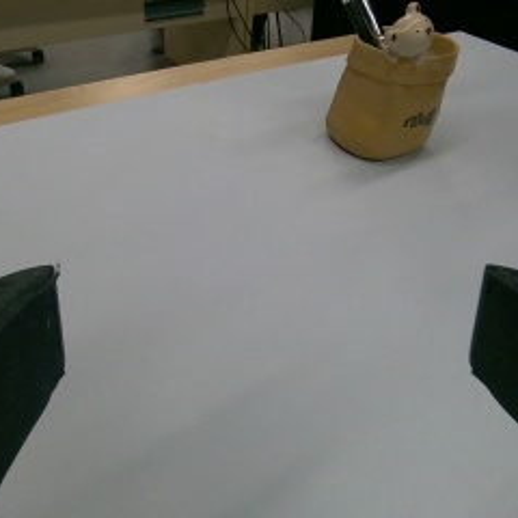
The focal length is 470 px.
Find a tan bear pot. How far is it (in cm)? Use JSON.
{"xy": [385, 108], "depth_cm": 33.0}
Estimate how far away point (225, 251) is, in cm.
27.4
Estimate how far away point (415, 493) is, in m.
0.176
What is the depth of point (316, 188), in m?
0.326
